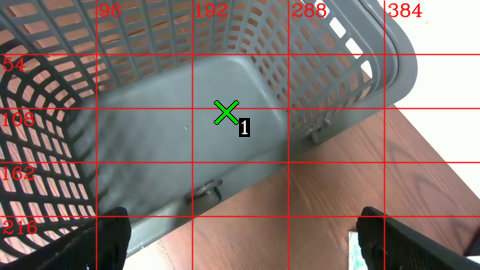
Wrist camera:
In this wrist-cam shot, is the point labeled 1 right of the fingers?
No
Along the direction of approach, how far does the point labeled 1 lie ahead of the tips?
About 0.37 m, forward only.
